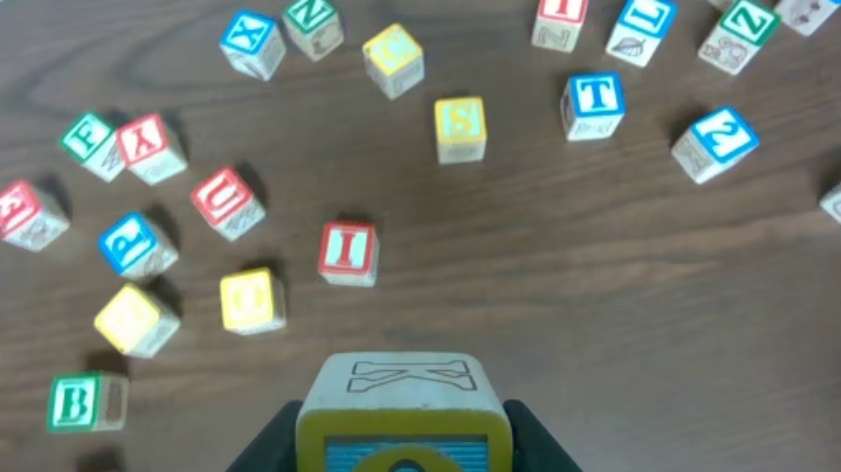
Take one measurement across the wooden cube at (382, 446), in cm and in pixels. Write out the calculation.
Actual span ≈ 3.0 cm
Edge pixels: (296, 447), (511, 445)
Span in pixels = √((511 − 296)² + (447 − 445)²) = 215 px
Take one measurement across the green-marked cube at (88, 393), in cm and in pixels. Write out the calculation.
Actual span ≈ 3.2 cm
Edge pixels: (88, 373), (88, 431)
Span in pixels = 431 − 373 = 58 px
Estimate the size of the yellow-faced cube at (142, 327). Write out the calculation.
Actual span ≈ 4.2 cm
Edge pixels: (111, 299), (162, 346)
Span in pixels = √((162 − 111)² + (346 − 299)²) = 69 px
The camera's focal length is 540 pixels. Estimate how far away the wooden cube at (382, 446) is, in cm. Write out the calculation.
Depth = focal length × actual span / span in pixels = 540 × 3.0 / 215 = 7.5 cm
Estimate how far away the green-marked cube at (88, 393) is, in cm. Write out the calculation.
Depth = focal length × actual span / span in pixels = 540 × 3.2 / 58 = 29.8 cm
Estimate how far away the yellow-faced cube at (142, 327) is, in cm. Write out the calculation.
Depth = focal length × actual span / span in pixels = 540 × 4.2 / 69 = 32.9 cm
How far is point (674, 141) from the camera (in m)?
0.349
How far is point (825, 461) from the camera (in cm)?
29.0
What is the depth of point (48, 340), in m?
0.348
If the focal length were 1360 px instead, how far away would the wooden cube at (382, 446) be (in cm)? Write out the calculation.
Depth = focal length × actual span / span in pixels = 1360 × 3.0 / 215 = 19.0 cm
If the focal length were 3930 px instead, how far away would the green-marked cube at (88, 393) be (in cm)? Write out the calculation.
Depth = focal length × actual span / span in pixels = 3930 × 3.2 / 58 = 216.8 cm
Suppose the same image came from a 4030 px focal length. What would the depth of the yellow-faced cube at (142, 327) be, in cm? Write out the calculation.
Depth = focal length × actual span / span in pixels = 4030 × 4.2 / 69 = 245.3 cm
